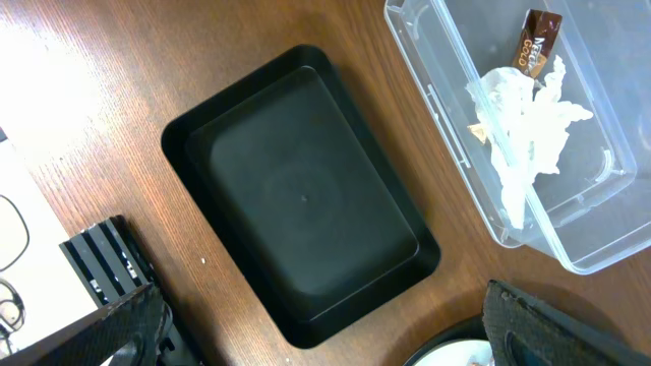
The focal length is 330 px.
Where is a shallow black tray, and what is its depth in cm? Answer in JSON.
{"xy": [275, 154], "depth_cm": 36.4}
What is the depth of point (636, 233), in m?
0.298
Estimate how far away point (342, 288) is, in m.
0.379
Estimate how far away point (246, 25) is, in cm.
35.6
